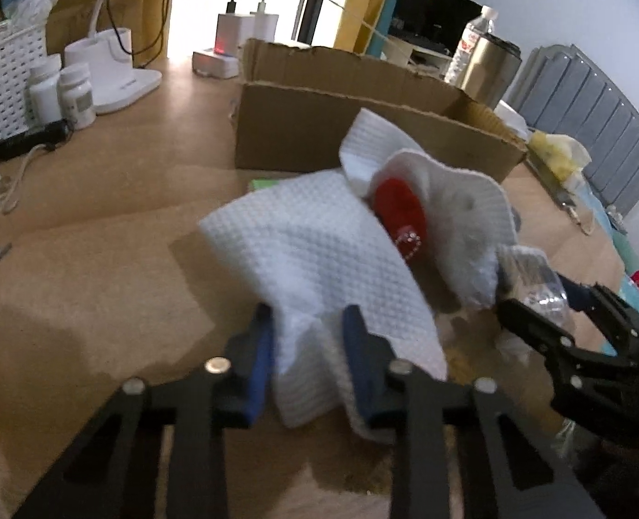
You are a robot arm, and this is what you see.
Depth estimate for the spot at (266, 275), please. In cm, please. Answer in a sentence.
In camera coordinates, the spot at (266, 275) has a depth of 11.2 cm.

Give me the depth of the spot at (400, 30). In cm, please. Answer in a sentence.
The estimated depth of the spot at (400, 30) from the camera is 114.5 cm.

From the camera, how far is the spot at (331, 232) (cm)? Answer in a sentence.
From the lens, the spot at (331, 232) is about 12.4 cm away.

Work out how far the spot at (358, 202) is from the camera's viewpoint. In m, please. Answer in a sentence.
In this image, the depth of the spot at (358, 202) is roughly 0.142 m.

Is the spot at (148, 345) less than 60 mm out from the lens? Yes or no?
no

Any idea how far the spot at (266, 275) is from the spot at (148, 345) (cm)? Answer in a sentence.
Measured in 3D, the distance from the spot at (266, 275) to the spot at (148, 345) is 6.6 cm.

